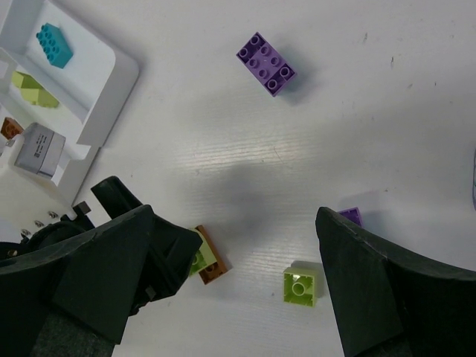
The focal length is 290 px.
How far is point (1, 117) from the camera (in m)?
0.53
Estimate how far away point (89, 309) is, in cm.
9.1
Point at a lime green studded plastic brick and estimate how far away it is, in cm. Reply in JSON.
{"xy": [300, 280], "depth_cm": 28.8}
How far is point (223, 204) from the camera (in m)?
0.35
